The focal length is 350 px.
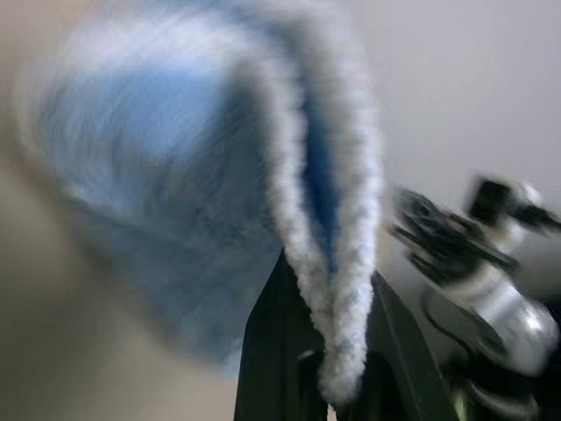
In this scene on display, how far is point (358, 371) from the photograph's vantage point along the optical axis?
6.0cm

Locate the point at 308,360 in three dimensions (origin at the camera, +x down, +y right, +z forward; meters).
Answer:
(0.026, 0.005, 0.060)

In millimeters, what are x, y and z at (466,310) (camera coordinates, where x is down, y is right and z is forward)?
(87, 164, 302)

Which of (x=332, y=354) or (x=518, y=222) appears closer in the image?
(x=332, y=354)

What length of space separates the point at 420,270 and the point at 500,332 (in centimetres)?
10.2

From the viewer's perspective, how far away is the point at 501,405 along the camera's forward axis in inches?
13.52

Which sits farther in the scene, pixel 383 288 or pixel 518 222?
pixel 518 222

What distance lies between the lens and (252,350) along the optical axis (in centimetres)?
6.0

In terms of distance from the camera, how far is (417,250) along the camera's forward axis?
0.967 feet

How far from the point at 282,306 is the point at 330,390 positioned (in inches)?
0.66

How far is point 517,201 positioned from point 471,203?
0.113ft

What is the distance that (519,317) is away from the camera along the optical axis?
0.318 m

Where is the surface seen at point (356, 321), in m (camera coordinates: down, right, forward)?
(0.020, 0.014, 0.063)

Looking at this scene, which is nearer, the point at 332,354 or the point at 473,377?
the point at 332,354

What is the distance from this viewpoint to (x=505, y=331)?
315 mm

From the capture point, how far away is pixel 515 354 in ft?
1.069

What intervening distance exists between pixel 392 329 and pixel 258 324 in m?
0.024

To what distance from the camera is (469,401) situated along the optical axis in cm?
36.5

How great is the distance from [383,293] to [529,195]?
283 millimetres

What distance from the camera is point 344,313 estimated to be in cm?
6.3

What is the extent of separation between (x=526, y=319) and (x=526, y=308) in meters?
0.011
